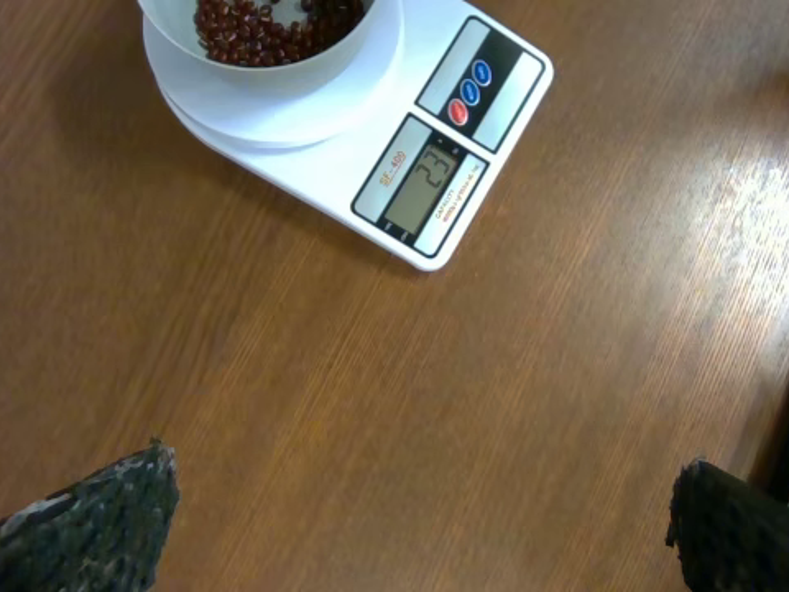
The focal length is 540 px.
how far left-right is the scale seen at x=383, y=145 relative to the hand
The lateral shift required before the jaws line up with the scale seen at x=383, y=145 is 0.028 m left.
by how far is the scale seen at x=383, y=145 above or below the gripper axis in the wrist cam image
In tool coordinates, the vertical delta from the gripper's pointing axis to the scale seen at x=383, y=145 is 0.016 m up.
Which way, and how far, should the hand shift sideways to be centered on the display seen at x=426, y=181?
To line the gripper up with the display seen at x=426, y=181, it needs to move 0.004 m left.
